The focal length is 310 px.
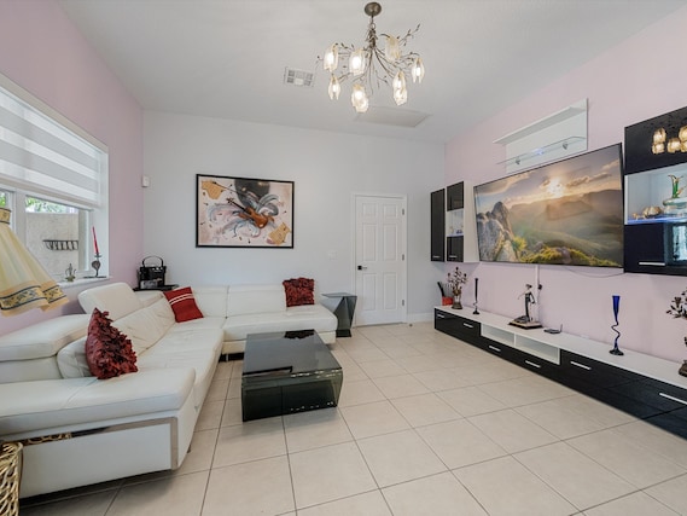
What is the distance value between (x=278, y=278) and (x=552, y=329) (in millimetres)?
3580

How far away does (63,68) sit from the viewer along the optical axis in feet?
8.26

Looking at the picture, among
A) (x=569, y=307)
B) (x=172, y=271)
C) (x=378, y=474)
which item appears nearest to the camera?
(x=378, y=474)

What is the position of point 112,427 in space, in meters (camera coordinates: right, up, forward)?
(-1.14, -0.84, 1.61)

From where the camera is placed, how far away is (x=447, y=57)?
9.59 feet

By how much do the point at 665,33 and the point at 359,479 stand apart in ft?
12.9

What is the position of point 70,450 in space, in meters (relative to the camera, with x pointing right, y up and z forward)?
(-1.31, -0.93, 1.57)

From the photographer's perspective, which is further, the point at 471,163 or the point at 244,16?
the point at 471,163

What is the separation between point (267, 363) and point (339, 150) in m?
3.52

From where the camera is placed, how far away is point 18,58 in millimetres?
2054

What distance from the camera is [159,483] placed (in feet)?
5.74

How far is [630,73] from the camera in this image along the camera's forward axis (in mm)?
2597

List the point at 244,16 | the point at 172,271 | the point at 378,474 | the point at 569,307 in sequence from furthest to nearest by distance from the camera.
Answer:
the point at 172,271
the point at 569,307
the point at 244,16
the point at 378,474

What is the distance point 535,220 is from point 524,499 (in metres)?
2.80

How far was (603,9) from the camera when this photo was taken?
7.54 ft

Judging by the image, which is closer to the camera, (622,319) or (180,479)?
(180,479)

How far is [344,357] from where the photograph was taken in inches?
145

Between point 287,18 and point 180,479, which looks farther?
point 287,18

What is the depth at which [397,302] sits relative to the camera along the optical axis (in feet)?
17.4

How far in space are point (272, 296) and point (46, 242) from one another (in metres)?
2.26

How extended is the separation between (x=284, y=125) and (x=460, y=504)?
4.71 meters

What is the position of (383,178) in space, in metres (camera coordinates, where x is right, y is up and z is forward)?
(0.67, 1.33, 5.15)

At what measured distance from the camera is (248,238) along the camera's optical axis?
4585 mm
